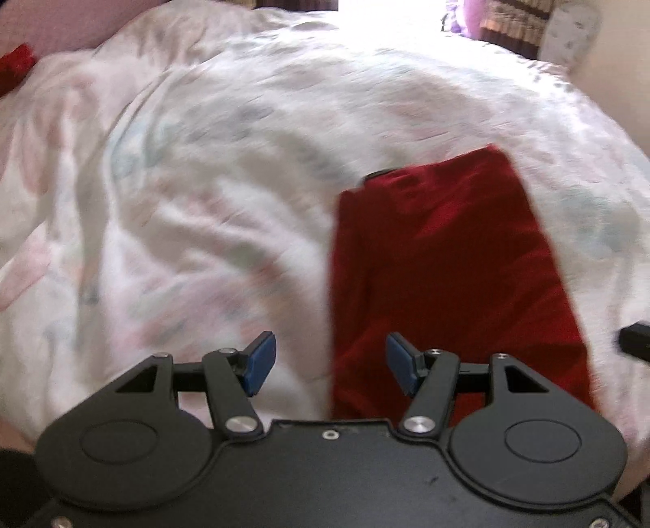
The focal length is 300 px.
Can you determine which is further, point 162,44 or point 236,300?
point 162,44

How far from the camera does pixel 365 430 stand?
0.201 feet

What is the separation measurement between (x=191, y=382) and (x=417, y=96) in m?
0.603

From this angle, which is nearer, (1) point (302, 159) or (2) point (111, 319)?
(2) point (111, 319)

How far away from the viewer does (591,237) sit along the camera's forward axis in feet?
1.077

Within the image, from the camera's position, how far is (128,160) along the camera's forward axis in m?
0.378

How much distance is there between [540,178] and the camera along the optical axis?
39.4cm

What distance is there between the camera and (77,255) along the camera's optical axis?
273 millimetres

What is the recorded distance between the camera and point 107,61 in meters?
0.446

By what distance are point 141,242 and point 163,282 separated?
9.1 cm

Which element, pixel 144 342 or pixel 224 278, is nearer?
pixel 144 342

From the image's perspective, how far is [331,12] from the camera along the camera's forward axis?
1096 mm

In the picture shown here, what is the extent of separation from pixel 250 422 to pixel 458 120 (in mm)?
565

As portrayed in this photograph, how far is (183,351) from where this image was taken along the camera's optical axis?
0.198m

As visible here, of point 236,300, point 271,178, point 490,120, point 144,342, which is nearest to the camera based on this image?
point 144,342

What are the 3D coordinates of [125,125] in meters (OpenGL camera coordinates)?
(-0.373, 0.258, -0.417)

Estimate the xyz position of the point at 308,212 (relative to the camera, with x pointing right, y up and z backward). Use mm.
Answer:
(-23, 60, -328)

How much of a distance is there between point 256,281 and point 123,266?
154mm

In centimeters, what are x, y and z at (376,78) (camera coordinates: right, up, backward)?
(10.0, 40.5, -56.1)

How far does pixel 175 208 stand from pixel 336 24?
1089mm

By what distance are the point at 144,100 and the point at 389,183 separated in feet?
1.817

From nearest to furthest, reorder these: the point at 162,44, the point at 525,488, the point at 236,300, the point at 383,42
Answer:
the point at 525,488
the point at 236,300
the point at 162,44
the point at 383,42

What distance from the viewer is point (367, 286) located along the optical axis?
253mm
